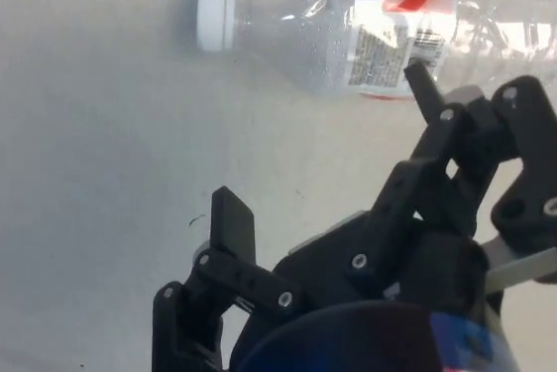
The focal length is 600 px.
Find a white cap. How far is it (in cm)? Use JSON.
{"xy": [217, 0], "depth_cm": 29.7}
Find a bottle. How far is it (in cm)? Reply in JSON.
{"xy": [342, 35], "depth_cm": 28.6}
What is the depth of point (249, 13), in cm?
29.7
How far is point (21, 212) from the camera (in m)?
0.436
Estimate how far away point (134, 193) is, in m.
0.426
